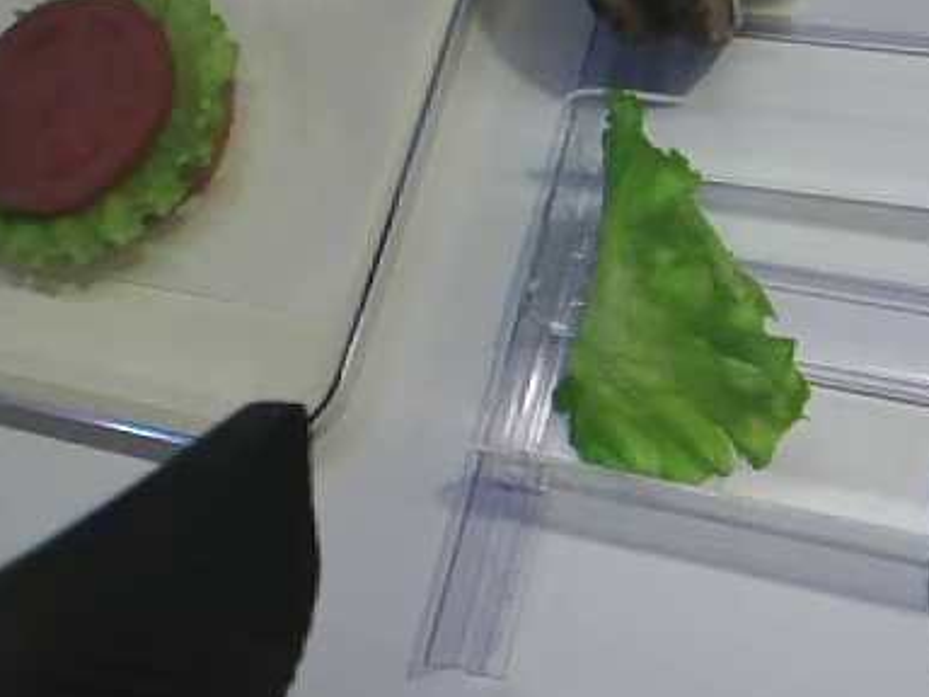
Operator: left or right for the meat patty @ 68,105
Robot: Left, as far as I can tell.
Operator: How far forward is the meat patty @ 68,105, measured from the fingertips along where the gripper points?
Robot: Approximately 0.29 metres.
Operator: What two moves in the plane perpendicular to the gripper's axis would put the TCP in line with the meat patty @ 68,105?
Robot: Shift 0.19 metres to the left and 0.04 metres down.
